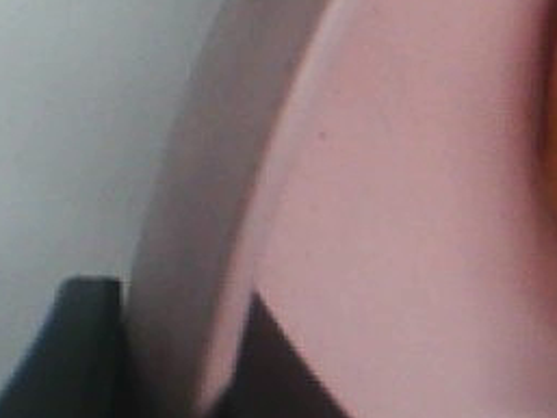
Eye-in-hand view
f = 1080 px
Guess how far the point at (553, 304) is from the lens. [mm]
~168 millimetres.
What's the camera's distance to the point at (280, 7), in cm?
~9.4 centimetres.
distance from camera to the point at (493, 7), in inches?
~5.9 inches.
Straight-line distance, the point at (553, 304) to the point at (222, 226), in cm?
~8.8 centimetres.
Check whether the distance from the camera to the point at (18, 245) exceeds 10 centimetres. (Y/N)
Y.
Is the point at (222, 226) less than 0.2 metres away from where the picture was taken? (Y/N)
Y.
